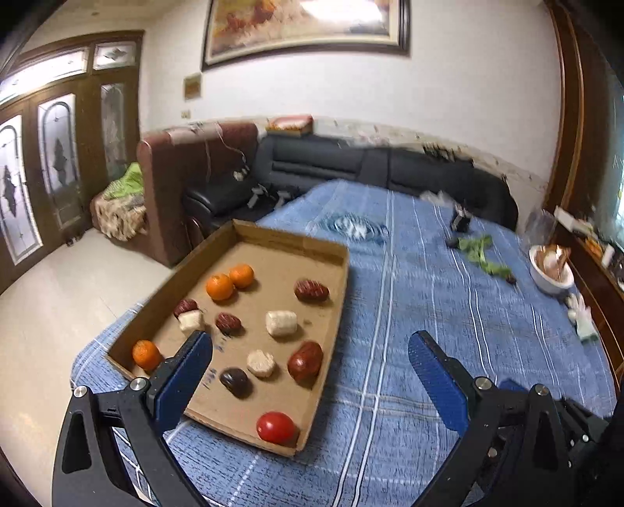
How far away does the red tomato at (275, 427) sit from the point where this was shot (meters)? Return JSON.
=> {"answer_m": 0.153}
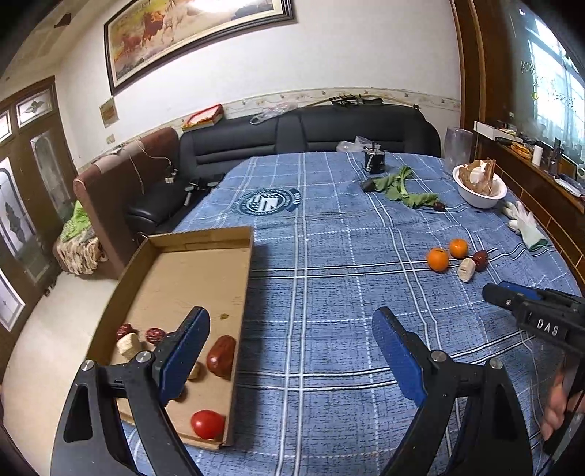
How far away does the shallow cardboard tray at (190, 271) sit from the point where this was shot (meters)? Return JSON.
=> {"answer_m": 0.328}
